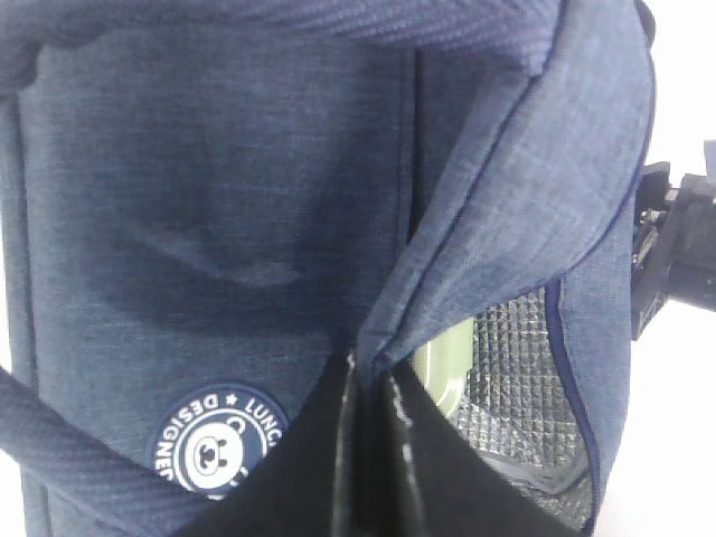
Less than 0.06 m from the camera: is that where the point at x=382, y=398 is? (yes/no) no
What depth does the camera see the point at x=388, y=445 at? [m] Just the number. 0.090
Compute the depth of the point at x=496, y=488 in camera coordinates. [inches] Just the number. 2.8
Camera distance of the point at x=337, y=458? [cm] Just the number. 7.9
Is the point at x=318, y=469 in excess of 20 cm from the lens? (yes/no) no
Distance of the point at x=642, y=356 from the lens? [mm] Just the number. 572
